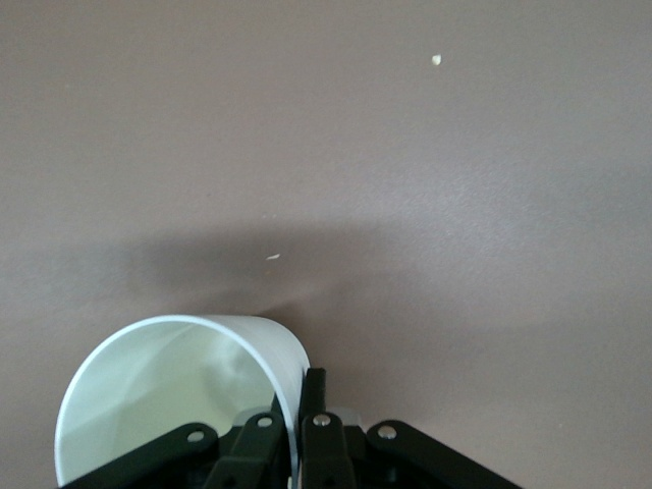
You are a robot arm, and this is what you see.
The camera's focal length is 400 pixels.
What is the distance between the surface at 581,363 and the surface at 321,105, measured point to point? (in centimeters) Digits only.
18.1

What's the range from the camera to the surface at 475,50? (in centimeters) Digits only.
19.3

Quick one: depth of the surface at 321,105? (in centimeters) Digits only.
19.9

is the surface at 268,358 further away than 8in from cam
No.

